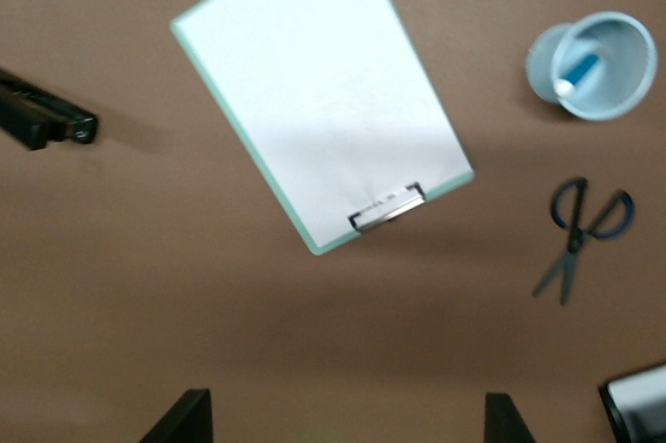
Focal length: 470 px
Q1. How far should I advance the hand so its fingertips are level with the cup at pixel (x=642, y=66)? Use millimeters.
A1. 277 mm forward.

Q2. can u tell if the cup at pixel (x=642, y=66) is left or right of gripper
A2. The answer is right.

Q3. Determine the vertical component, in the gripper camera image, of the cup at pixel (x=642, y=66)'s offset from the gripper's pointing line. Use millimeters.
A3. 182 mm up relative to the gripper axis.

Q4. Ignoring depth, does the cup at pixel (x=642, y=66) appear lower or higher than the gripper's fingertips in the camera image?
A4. In the camera image, the cup at pixel (x=642, y=66) appears higher than the gripper's fingertips.

